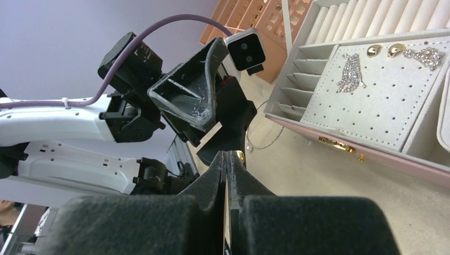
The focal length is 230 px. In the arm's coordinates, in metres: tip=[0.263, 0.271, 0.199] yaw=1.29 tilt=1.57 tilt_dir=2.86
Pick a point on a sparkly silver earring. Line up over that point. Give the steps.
Sparkly silver earring: pixel (351, 82)
Where the gripper would land: (325, 192)
Gap right in the image: about 0.056 m
Gap up in the image: about 0.094 m
Image right, in the arm's axes = (cos(yaw), sin(yaw)) = (cos(1.29), sin(1.29)) = (0.277, 0.961)
Image up, in the arm's axes = (-sin(yaw), cos(yaw)) = (-0.961, 0.277)
Move = gap right * image right + gap up * image up = 0.056 * (0.277, 0.961) + 0.094 * (-0.961, 0.277) = (-0.075, 0.080) m
New position = tip + move = (0.263, 0.271) + (-0.075, 0.080) = (0.188, 0.351) m
Distance to move = sqrt((-0.075)^2 + 0.080^2) = 0.110 m
Lined up before the move (within 0.02 m)? 0.110 >= 0.02, so no
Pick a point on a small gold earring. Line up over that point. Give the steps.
Small gold earring: pixel (397, 48)
Where the gripper would land: (325, 192)
Gap right in the image: about 0.100 m
Gap up in the image: about 0.098 m
Image right, in the arm's axes = (cos(yaw), sin(yaw)) = (cos(1.29), sin(1.29)) = (0.277, 0.961)
Image up, in the arm's axes = (-sin(yaw), cos(yaw)) = (-0.961, 0.277)
Move = gap right * image right + gap up * image up = 0.100 * (0.277, 0.961) + 0.098 * (-0.961, 0.277) = (-0.066, 0.123) m
New position = tip + move = (0.263, 0.271) + (-0.066, 0.123) = (0.197, 0.394) m
Distance to move = sqrt((-0.066)^2 + 0.123^2) = 0.140 m
Lined up before the move (within 0.02 m)? 0.140 >= 0.02, so no
